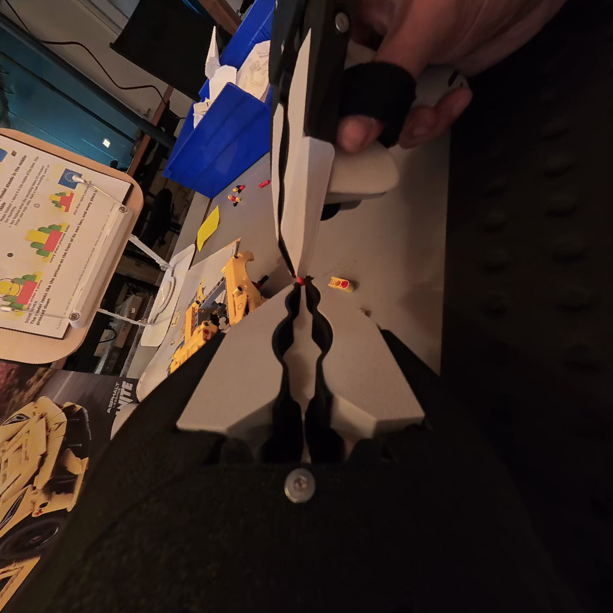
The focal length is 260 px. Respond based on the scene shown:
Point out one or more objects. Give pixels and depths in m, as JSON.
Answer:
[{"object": "blue bin", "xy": [219, 146], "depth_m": 0.431}, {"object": "short yellow connector", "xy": [342, 285], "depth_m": 0.203}]

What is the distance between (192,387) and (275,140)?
14.9cm

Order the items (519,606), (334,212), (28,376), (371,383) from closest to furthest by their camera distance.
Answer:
(519,606)
(371,383)
(334,212)
(28,376)

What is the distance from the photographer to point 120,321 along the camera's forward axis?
3343 millimetres

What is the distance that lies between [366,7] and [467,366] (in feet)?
0.558

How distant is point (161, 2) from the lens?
1095mm

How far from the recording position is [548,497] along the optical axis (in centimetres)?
8.6

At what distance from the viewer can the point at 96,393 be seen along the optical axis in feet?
1.406

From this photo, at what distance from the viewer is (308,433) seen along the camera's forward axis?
189mm

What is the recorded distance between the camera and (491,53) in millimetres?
137

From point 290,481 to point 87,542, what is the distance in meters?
0.037

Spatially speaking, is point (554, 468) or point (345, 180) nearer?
point (554, 468)

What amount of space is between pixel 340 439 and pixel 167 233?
9.716 ft

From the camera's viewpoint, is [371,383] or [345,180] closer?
[371,383]

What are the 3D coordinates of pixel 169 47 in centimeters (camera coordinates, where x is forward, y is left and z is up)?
(106.1, 56.7, 107.0)

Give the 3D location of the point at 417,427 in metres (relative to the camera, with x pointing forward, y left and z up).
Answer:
(0.064, -0.028, -0.030)

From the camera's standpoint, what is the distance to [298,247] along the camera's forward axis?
13.2cm

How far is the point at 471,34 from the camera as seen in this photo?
4.63 inches
